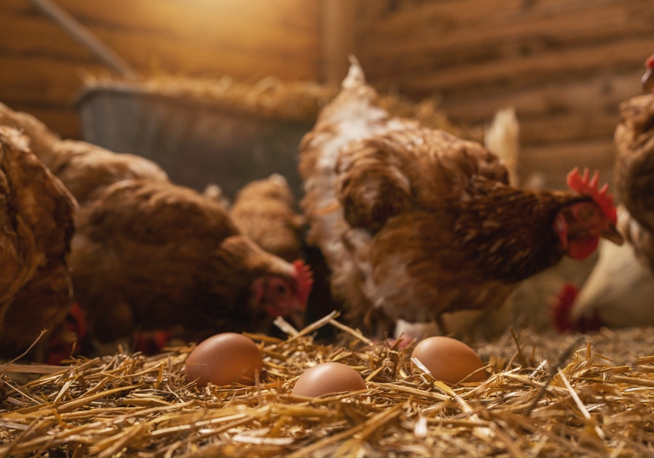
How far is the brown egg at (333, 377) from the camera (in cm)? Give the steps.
Endpoints: (291, 392), (364, 381)
True size ≈ 5.3 cm
Size in the image = √((364 - 291)² + (392 - 381)²) = 74 px
Focal length ≈ 860 px
Distance = focal length · true size / size in the image = 860 · 5.3 / 74 = 61.6 cm
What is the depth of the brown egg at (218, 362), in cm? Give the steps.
Endpoints: (185, 361), (262, 361)
True size ≈ 6.1 cm
Size in the image = 262 - 185 = 77 px
Distance = focal length · true size / size in the image = 860 · 6.1 / 77 = 68.1 cm
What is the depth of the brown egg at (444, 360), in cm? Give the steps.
Endpoints: (412, 352), (486, 375)
True size ≈ 6.1 cm
Size in the image = √((486 - 412)² + (375 - 352)²) = 77 px
Distance = focal length · true size / size in the image = 860 · 6.1 / 77 = 68.1 cm
